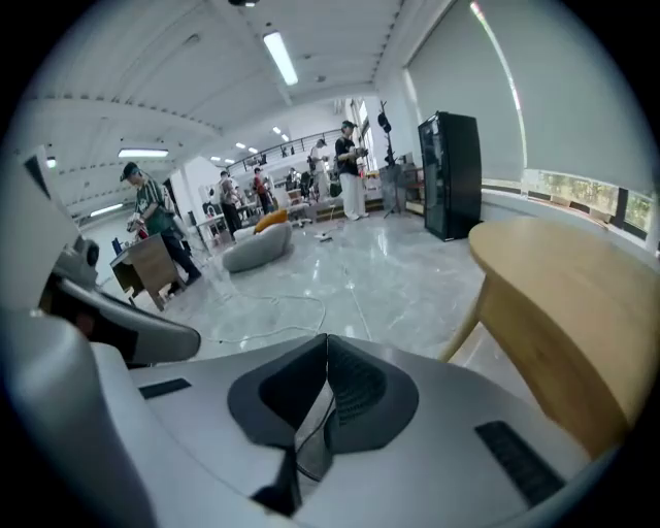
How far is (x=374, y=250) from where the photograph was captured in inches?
51.87

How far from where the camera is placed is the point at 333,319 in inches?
28.40

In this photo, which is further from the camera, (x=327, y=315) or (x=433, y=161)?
(x=433, y=161)

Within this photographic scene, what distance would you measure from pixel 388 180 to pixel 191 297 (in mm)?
3067

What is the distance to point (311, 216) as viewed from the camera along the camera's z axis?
3.41 meters

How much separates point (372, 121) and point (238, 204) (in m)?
4.01

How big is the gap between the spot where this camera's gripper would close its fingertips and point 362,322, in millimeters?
625

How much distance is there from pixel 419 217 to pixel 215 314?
252.6cm

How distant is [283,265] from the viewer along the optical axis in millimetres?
1436

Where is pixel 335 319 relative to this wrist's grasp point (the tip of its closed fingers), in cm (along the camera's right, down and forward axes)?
(3.1, 23.3, 61.3)

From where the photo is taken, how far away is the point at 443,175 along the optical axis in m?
0.97

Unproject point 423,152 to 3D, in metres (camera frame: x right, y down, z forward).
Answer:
(0.851, -0.989, 1.133)

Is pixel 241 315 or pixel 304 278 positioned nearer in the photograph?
pixel 241 315

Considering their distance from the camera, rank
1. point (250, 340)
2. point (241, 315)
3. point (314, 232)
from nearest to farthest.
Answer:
point (250, 340) < point (241, 315) < point (314, 232)

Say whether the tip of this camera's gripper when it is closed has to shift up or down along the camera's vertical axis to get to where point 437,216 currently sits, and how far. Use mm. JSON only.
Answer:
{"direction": "up", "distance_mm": 440}

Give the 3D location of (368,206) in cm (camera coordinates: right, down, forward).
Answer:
(76.9, -107.0, 300.0)

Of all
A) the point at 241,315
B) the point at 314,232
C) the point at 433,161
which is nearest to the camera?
the point at 241,315

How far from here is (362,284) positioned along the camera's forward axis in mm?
927

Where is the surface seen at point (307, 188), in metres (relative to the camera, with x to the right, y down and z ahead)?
(-0.641, -2.017, 4.128)

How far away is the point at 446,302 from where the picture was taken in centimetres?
62.9

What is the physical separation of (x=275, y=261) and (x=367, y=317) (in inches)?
47.14

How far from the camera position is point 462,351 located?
1.341 feet

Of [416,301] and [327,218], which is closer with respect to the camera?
[416,301]

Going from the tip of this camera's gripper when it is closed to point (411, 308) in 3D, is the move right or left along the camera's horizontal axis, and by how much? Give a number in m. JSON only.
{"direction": "right", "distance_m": 0.388}

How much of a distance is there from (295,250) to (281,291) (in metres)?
0.80

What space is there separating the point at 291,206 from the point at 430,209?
2.31m

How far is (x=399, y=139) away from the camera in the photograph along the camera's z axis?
233.9 cm
